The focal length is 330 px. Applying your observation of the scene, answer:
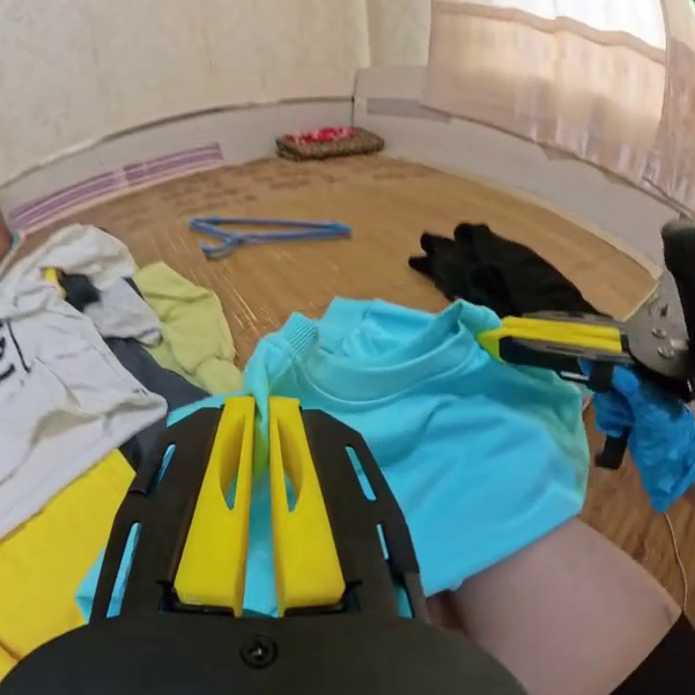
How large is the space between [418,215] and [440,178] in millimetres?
734

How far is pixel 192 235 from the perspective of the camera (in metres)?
0.92

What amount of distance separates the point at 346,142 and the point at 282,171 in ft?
2.17

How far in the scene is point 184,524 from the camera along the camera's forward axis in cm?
6.2

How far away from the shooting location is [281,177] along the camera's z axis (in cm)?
157.1

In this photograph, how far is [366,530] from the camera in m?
0.07

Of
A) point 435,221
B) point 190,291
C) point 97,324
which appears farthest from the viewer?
point 435,221

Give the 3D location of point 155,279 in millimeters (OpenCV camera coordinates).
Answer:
(-360, -145, 551)

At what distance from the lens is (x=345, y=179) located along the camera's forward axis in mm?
1488

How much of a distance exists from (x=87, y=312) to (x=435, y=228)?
3.100ft

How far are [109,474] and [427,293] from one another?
0.62 meters

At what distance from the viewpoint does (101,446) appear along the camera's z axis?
11.07 inches

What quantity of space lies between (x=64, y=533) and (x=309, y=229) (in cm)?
86.1

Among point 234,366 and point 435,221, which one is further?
point 435,221

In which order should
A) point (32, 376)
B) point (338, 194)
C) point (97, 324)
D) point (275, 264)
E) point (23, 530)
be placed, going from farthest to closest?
point (338, 194) > point (275, 264) > point (97, 324) > point (32, 376) > point (23, 530)

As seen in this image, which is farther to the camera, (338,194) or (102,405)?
(338,194)

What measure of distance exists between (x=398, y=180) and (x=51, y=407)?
1606mm

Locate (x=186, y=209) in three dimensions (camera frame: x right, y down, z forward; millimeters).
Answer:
(-627, -595, 1187)

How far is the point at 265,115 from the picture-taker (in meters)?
1.99

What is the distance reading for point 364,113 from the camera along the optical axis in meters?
2.26

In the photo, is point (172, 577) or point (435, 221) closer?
point (172, 577)

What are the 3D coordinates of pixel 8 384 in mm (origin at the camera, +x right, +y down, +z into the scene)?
(-488, 32, 301)

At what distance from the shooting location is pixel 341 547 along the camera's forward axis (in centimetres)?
6.6
